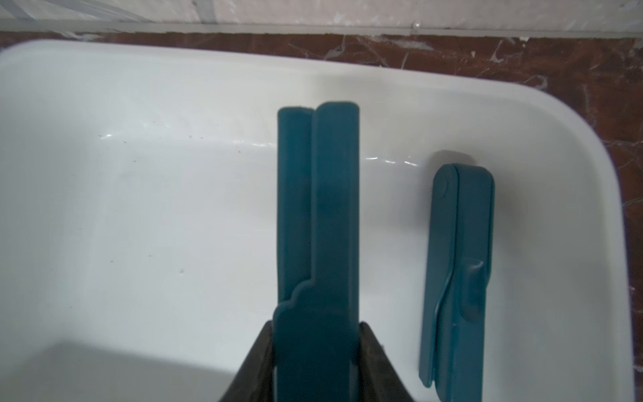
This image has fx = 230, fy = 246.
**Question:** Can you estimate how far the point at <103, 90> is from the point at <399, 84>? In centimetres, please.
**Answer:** 19.9 centimetres

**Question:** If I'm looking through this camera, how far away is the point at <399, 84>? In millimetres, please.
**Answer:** 125 millimetres

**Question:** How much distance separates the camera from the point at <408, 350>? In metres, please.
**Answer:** 0.163 metres

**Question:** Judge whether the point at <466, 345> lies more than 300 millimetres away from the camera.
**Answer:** no

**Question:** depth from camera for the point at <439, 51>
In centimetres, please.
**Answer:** 19.7 centimetres

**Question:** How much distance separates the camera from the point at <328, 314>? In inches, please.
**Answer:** 2.9 inches

